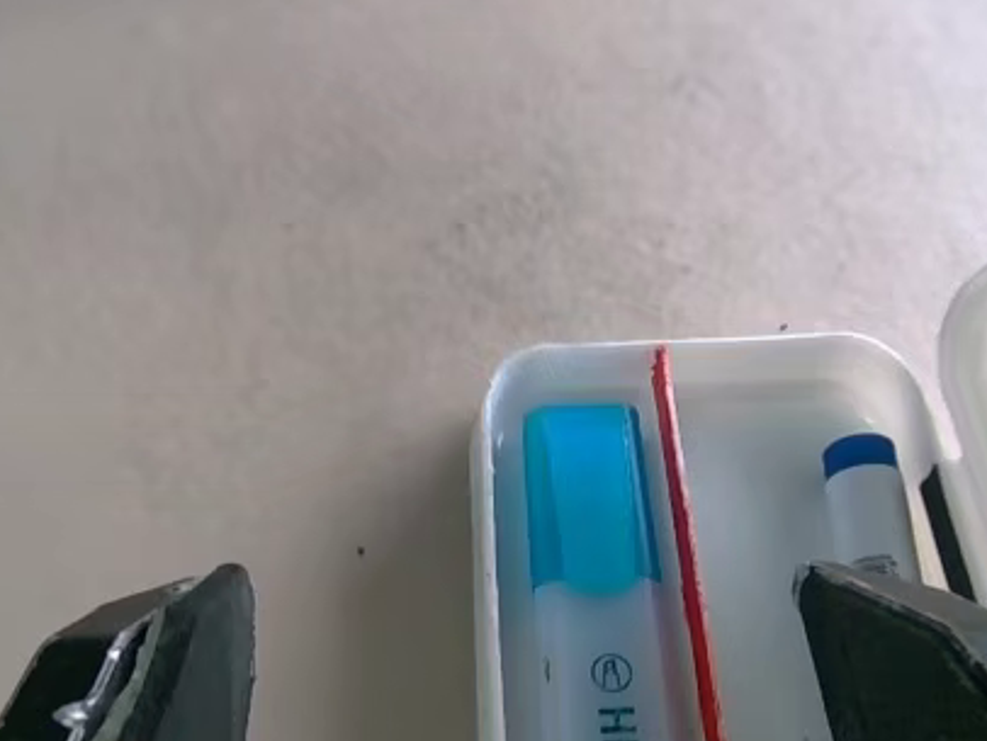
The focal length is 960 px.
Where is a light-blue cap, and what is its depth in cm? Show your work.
Pixel: (589, 508)
Edge pixels: (529, 503), (648, 496)
Size in pixels = sqrt((648 - 529)^2 + (503 - 496)^2) = 119 px
Physical size: about 2.2 cm
Depth = focal length * physical size / size in pixels = 960 * 2.2 / 119 = 17.7 cm
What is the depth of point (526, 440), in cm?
18.1
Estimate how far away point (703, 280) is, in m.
0.209
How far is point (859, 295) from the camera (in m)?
0.201
